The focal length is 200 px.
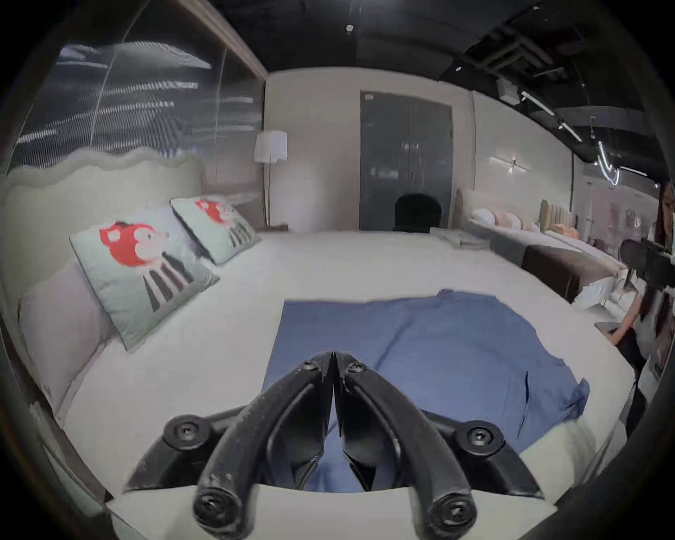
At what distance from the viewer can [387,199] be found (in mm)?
2731

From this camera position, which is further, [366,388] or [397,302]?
[397,302]

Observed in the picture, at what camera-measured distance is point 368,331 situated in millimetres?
412

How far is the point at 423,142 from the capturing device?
2.366m

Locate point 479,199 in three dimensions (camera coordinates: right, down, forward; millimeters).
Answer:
(2175, -1074, 2450)

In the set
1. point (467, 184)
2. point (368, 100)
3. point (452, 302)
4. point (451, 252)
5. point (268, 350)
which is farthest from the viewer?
point (467, 184)

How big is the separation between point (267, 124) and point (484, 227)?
328.9 cm

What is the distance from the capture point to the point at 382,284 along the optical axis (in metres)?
0.626

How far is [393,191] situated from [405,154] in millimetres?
580

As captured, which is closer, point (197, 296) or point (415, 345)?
point (415, 345)

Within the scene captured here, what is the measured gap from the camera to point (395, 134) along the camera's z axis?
92.22 inches

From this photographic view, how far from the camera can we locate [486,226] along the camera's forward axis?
6.905 ft

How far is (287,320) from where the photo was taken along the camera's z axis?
44.9 cm

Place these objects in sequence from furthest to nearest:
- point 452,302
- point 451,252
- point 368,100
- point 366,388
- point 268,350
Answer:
point 368,100
point 451,252
point 452,302
point 268,350
point 366,388

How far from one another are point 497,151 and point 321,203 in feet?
10.327

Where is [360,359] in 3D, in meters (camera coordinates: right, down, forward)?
(0.042, 0.165, 0.341)

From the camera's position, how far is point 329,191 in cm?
267.2

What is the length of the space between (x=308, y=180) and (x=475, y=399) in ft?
9.365

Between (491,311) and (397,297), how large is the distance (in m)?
0.284

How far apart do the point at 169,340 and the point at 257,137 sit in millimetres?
2119

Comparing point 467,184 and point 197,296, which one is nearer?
point 197,296

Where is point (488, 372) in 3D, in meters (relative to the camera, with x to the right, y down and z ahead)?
(0.289, 0.198, 0.278)

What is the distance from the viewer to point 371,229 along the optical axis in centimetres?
290.7
